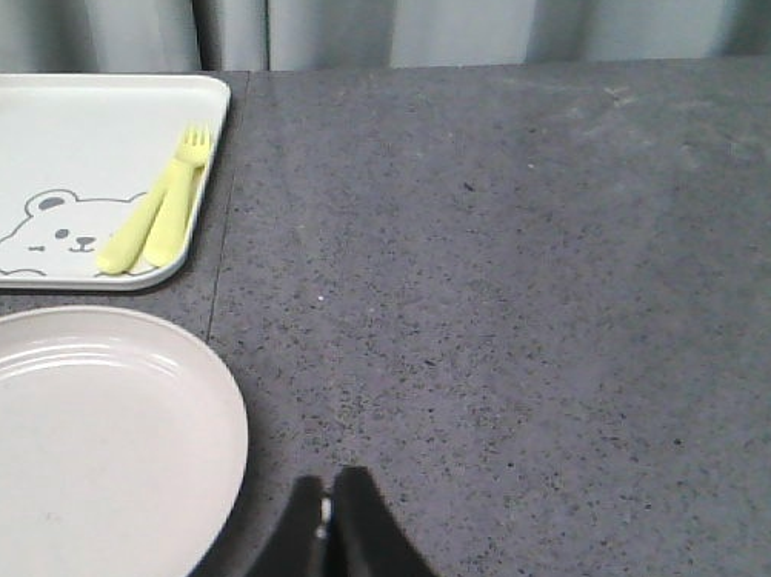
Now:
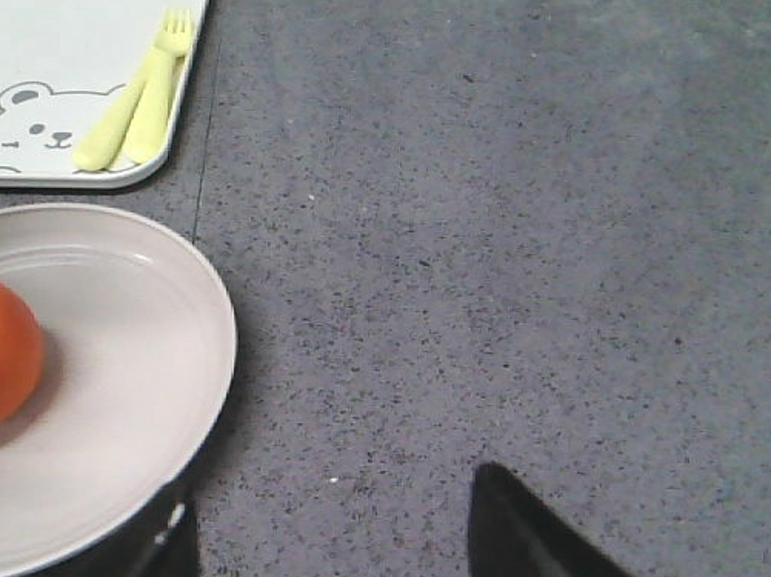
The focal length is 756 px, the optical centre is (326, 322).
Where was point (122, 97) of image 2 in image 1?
[143, 204]
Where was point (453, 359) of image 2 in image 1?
[458, 457]
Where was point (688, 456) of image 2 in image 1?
[691, 557]
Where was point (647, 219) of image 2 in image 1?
[643, 321]
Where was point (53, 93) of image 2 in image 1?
[78, 200]
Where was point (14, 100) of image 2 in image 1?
[41, 207]
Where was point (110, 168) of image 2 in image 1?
[130, 271]
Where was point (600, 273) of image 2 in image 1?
[600, 373]
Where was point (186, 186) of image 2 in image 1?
[202, 288]
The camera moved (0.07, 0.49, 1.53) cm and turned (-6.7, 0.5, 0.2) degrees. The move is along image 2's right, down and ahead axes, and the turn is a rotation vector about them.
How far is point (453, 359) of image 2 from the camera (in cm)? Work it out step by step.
Match in image 1: (458, 457)
Lens distortion: small
With the camera's turn undone = (458, 457) rotated by (6.7, -0.5, -0.2) degrees = (450, 367)
Disparity in y = 367 - 359 = 8 px, too small to triangulate
Depth: about 35.3 cm
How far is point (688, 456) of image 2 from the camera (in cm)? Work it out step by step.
Match in image 1: (691, 557)
Lens distortion: small
With the camera's turn undone = (691, 557) rotated by (6.7, -0.5, -0.2) degrees = (673, 461)
Disparity in x = 673 - 688 = -15 px
Pixels from centre = 673 - 326 = 347 px
Depth = (focal length * move right - pixels from centre * move ahead) / disparity = (756 * 0.07 - 347 * 1.53) / (-15) = (52.92 - 530.91) / (-15) = -477.99 / (-15) = 31.9 cm
